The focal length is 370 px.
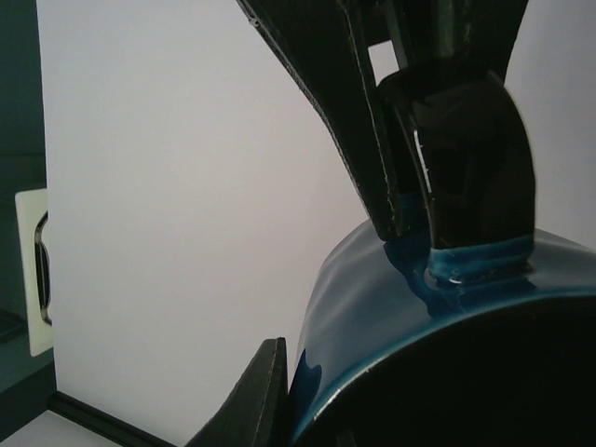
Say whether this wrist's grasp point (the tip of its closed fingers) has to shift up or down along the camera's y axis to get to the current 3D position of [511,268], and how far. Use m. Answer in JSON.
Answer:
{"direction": "up", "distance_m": 0.026}

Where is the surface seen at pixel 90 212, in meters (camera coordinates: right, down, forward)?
(-0.376, -0.025, 0.645)

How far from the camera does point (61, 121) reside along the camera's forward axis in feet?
2.035

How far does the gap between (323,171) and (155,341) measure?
0.448m

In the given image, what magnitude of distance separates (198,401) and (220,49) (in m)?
0.596

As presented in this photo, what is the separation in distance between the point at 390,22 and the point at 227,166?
1.513 ft

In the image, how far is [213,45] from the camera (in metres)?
0.501

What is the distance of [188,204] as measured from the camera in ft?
1.877

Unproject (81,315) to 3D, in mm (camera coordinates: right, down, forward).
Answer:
(-437, 175, 717)

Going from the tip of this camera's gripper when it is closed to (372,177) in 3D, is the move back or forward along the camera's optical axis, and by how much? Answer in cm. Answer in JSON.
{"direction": "back", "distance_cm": 2.0}

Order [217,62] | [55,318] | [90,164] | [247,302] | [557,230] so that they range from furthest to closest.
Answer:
1. [55,318]
2. [90,164]
3. [247,302]
4. [217,62]
5. [557,230]

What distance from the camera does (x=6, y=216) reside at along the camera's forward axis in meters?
1.420

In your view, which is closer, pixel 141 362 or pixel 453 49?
pixel 453 49

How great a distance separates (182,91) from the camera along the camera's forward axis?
532 mm

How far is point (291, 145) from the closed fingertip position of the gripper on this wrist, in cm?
42.9

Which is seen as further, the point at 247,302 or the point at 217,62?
the point at 247,302

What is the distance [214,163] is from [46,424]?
0.646 m

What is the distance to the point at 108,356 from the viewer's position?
2.358 feet

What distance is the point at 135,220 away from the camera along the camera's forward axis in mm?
615

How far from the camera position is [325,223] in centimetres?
50.9

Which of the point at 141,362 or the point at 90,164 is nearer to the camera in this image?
the point at 90,164

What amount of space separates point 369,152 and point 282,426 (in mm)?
57

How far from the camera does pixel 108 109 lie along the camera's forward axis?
58.2 centimetres

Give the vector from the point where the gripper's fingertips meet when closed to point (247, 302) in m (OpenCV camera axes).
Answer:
(-0.087, 0.085, 0.485)

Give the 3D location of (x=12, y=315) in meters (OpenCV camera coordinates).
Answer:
(-1.254, 0.384, 1.563)

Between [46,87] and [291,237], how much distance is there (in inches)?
19.67

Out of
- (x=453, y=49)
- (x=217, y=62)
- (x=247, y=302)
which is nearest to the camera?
(x=453, y=49)
